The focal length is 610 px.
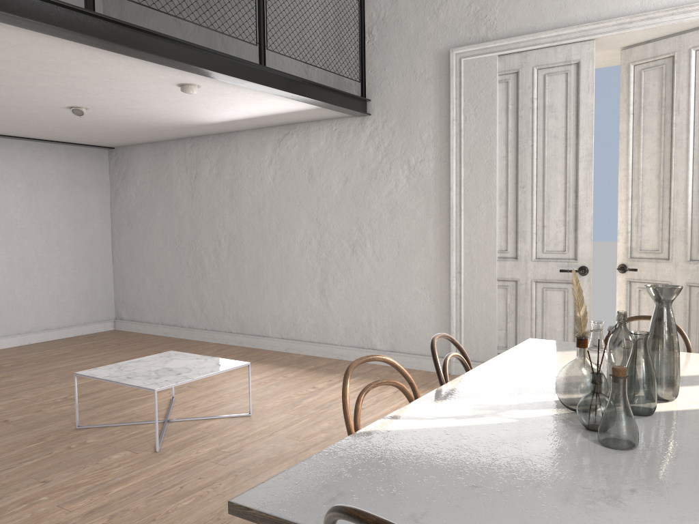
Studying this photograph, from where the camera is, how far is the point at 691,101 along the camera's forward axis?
4574mm

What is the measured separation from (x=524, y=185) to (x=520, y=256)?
0.60m

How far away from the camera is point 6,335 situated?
712 cm

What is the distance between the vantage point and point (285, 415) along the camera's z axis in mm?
4415

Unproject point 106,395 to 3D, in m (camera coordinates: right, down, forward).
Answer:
(-2.02, 1.06, 5.02)

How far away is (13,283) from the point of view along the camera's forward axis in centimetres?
717

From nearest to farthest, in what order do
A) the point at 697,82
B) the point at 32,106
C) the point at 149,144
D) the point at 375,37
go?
the point at 697,82
the point at 32,106
the point at 375,37
the point at 149,144

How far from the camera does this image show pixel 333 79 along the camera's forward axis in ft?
20.0

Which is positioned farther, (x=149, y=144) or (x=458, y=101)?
(x=149, y=144)

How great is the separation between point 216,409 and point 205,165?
11.5 ft

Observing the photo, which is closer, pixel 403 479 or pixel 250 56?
pixel 403 479

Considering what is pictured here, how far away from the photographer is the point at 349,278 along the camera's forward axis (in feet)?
20.2

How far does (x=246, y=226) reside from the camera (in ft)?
22.6

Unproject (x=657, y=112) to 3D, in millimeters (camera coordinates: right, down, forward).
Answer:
(2452, -1234, 4816)

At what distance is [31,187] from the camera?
7313 mm

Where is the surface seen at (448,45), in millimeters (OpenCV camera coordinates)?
(883, -1986, 5416)

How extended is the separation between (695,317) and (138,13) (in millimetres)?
7093

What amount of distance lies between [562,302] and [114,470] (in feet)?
11.8

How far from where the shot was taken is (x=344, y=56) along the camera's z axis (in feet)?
19.8

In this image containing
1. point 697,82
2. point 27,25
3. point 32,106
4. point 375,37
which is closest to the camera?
point 27,25

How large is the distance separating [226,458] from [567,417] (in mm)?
2351

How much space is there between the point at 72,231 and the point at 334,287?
3.79 meters

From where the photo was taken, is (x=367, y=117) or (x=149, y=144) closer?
(x=367, y=117)
